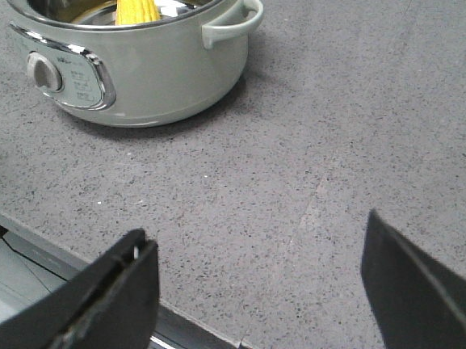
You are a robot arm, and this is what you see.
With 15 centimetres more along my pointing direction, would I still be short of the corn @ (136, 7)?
Yes.
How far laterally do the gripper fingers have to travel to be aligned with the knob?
Left: 19.6 centimetres.
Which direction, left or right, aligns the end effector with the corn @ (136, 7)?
Left.
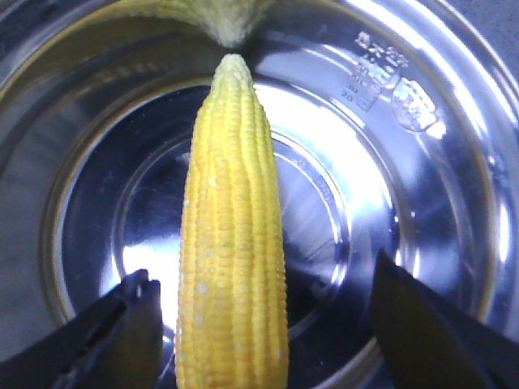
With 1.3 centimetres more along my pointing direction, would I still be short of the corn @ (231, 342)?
Yes.
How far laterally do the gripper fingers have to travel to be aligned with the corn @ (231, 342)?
Left: 1.3 centimetres.
